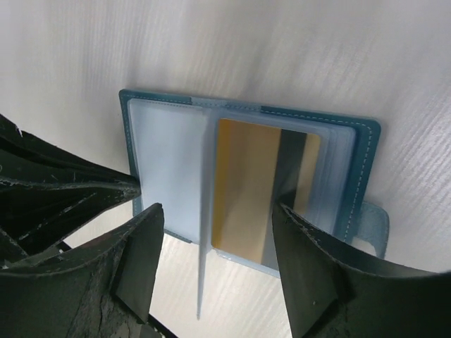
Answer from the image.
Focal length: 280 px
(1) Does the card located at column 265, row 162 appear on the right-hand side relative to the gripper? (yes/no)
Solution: Yes
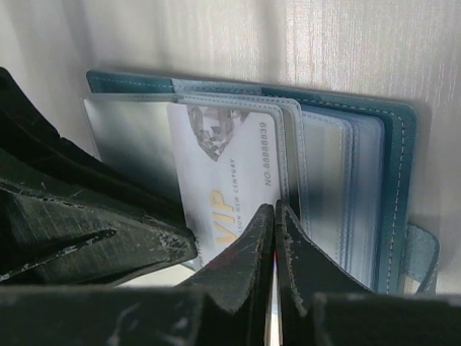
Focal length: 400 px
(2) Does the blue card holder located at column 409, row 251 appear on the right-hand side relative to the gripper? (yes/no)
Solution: Yes
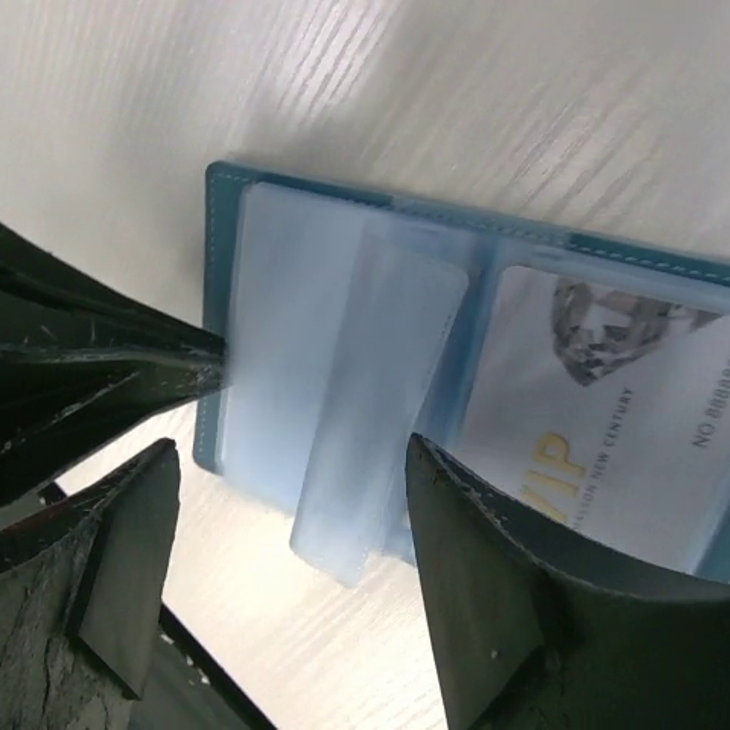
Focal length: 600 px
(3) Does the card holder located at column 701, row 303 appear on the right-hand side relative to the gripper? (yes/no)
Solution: Yes
